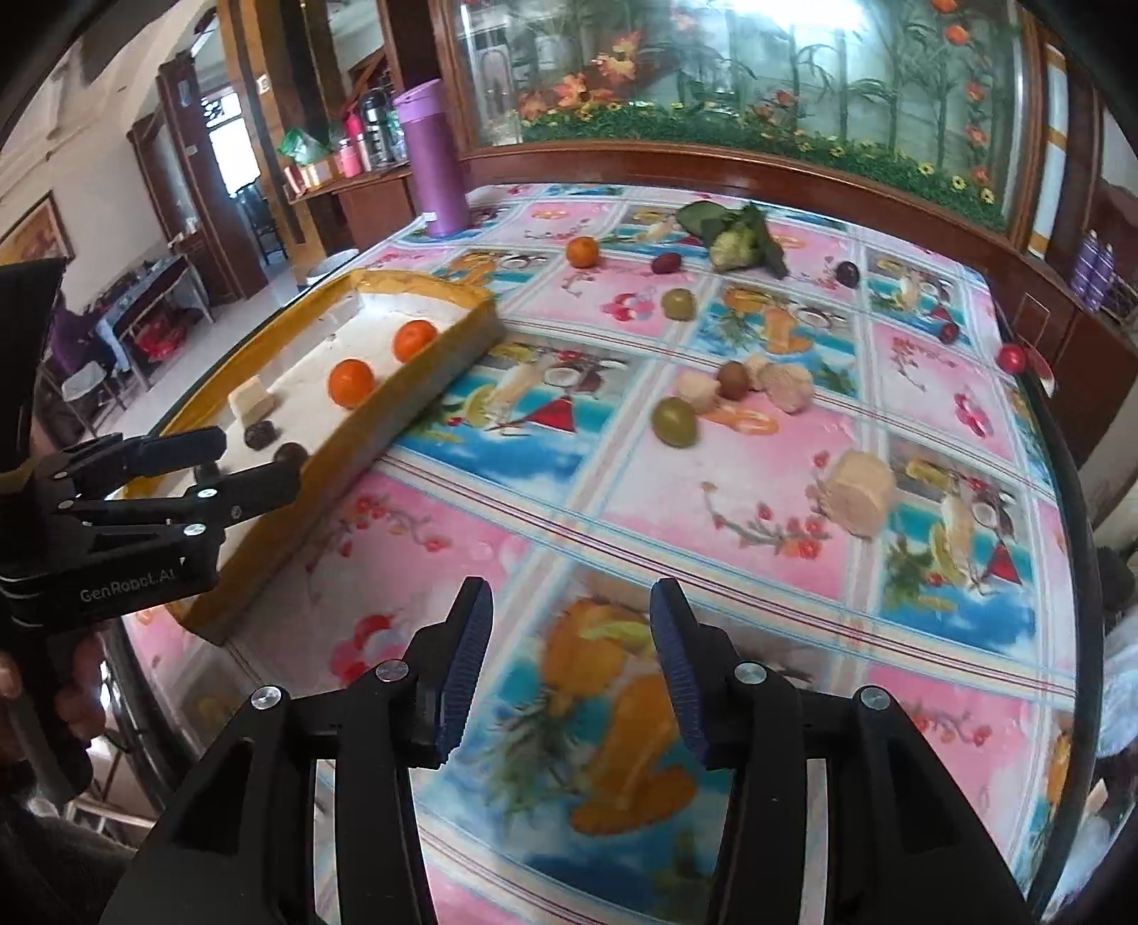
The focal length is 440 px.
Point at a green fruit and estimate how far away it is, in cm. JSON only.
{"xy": [673, 419], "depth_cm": 21.7}
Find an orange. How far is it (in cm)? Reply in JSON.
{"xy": [412, 335], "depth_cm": 28.1}
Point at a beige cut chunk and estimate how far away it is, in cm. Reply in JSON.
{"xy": [859, 486], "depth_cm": 16.3}
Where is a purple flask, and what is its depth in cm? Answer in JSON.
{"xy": [436, 171], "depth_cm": 43.5}
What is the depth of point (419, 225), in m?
0.535
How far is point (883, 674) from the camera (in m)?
0.136
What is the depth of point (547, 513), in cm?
21.1
